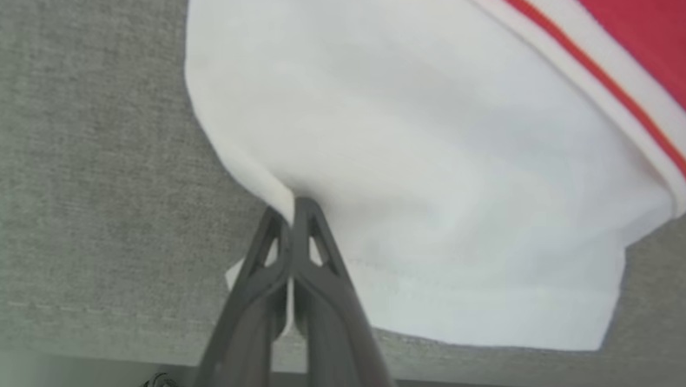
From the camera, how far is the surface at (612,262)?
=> I'd say 135 mm.
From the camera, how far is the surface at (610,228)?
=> I'd say 127 mm.
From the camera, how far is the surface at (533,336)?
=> I'd say 139 mm.
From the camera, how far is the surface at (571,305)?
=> I'd say 139 mm.
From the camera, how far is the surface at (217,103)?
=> I'd say 91 mm.
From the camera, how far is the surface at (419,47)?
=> I'd say 98 mm.
